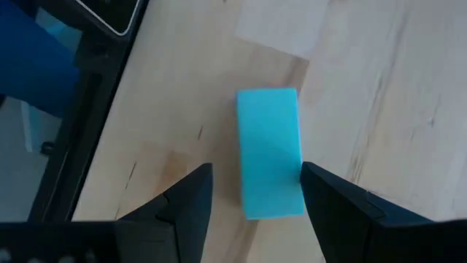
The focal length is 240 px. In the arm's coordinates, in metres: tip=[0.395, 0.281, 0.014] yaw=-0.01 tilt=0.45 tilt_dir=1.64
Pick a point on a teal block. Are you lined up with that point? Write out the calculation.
Teal block: at (270, 153)
Where the gripper would land: (261, 172)
Gap right in the picture ≈ 0.004 m
Gap up in the picture ≈ 0.009 m
Picture right, in the arm's axes = (cos(yaw), sin(yaw)) = (cos(-0.01), sin(-0.01)) = (1.000, -0.010)
Picture up, in the arm's axes = (-sin(yaw), cos(yaw)) = (0.010, 1.000)
Move = gap right × picture right + gap up × picture up = 0.004 × (1.000, -0.010) + 0.009 × (0.010, 1.000) = (0.004, 0.009) m
New position = tip + move = (0.395, 0.281) + (0.004, 0.009) = (0.399, 0.290) m
Distance to move = √(0.004² + 0.009²) = 0.010 m
Lined up (within 0.02 m)? 0.010 < 0.02, so yes
